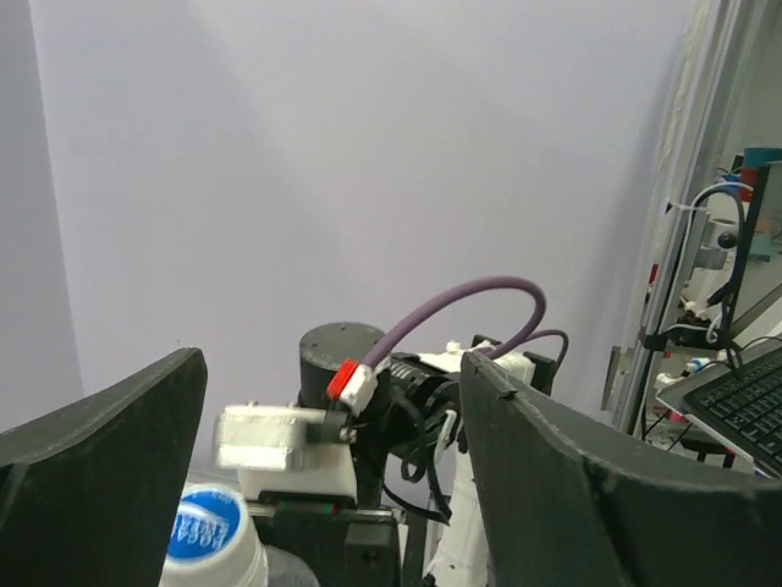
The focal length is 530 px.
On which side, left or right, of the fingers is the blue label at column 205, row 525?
left

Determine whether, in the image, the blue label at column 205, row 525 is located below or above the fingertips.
below

